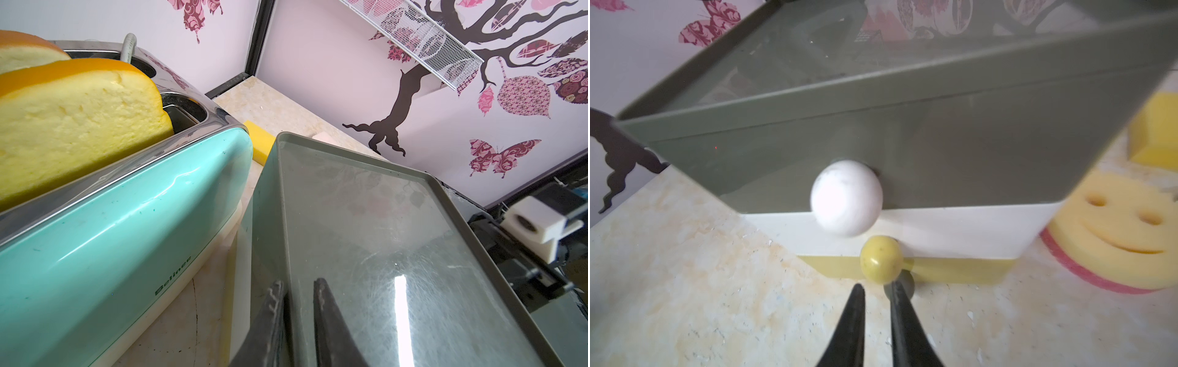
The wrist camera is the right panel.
Kindly provide the distance between the smiley-face sponge at (1118, 234) and the yellow knob at (881, 264). Answer in metres. No need to be exact.
0.21 m
Judging by the image, how wide do you think the yellow knob at (881, 264) is, in metres? No need to be exact.
0.03 m
which one closer to camera, the yellow knob at (881, 264) or the smiley-face sponge at (1118, 234)?
The yellow knob
